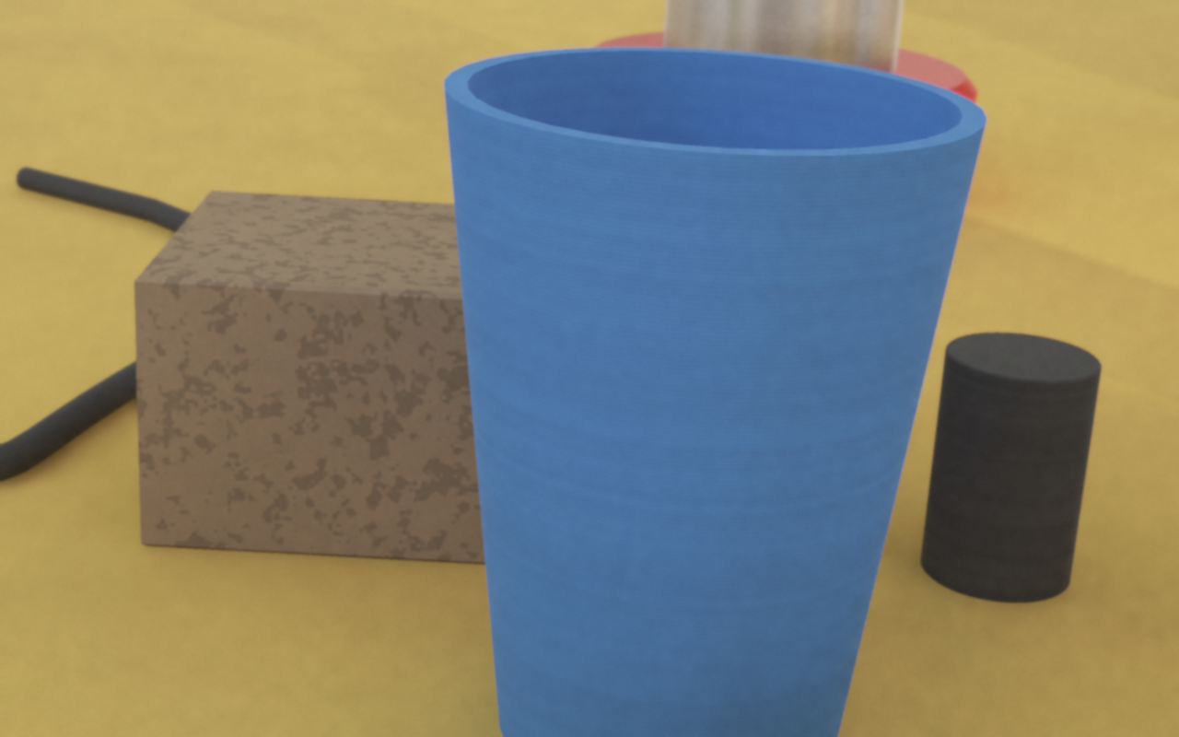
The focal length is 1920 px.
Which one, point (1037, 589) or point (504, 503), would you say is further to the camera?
point (1037, 589)

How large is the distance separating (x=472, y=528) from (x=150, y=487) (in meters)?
0.053

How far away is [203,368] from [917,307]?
12.8cm

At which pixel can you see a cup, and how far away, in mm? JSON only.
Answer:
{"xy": [694, 371], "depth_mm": 224}

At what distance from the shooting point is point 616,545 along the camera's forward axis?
0.774ft

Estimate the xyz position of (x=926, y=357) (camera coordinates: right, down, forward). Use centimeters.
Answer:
(4.3, -0.1, 24.4)

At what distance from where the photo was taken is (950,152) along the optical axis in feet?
0.740

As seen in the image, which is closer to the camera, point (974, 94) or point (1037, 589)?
point (1037, 589)

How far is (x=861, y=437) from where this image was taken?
0.773 feet

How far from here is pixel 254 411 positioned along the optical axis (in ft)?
1.023

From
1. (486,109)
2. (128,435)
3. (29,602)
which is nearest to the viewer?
(486,109)

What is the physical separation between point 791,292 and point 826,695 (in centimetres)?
6.2

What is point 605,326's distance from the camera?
224mm

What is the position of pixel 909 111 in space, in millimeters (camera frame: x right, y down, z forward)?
(43, -35, 259)

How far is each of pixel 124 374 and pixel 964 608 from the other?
0.564 ft

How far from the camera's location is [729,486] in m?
0.231

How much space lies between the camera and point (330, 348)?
30.8 cm

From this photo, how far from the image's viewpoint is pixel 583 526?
0.237 metres
